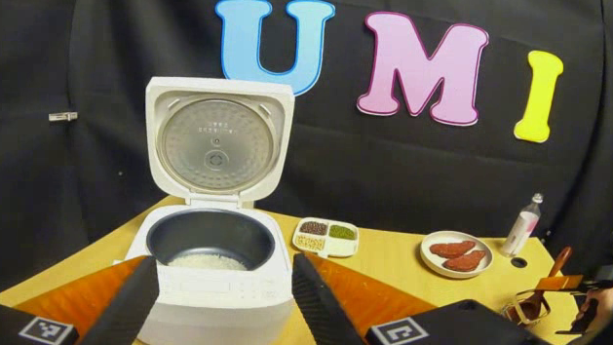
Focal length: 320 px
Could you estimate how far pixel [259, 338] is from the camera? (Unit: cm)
About 38.2 cm.
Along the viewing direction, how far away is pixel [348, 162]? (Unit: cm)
About 83.8 cm.
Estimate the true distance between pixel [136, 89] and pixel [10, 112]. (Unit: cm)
About 41.2 cm.
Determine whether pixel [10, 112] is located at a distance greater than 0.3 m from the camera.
Yes.
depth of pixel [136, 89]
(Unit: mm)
About 807 mm.
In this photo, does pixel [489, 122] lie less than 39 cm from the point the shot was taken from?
No.
